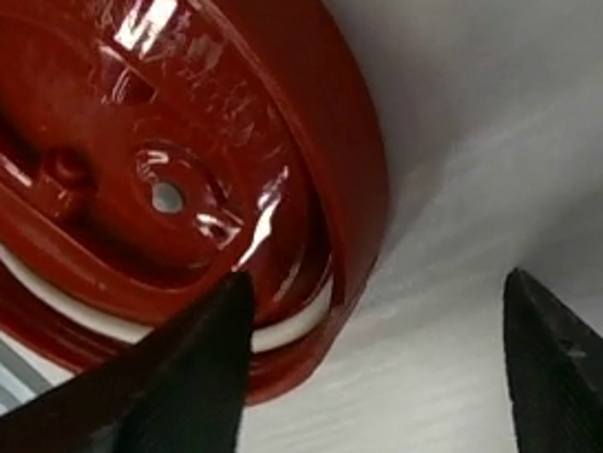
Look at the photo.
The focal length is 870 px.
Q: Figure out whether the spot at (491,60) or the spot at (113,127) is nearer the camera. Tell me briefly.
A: The spot at (491,60) sits closer.
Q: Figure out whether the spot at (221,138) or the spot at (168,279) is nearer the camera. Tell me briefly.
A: The spot at (221,138) sits closer.
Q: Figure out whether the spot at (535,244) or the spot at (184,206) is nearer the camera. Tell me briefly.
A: The spot at (535,244) sits closer.
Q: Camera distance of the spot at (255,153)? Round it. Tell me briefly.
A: 14 cm, roughly.
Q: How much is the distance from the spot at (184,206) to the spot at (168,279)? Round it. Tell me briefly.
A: Roughly 2 cm in a straight line.
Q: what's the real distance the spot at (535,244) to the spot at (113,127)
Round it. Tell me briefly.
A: I'd say 8 cm.
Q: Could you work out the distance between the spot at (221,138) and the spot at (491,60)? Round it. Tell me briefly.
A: About 4 cm, straight-line.
